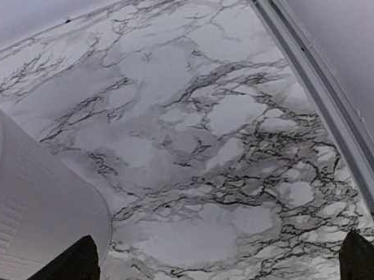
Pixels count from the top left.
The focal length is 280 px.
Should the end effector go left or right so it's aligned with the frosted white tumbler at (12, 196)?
left

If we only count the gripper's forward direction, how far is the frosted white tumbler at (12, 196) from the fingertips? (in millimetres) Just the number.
22

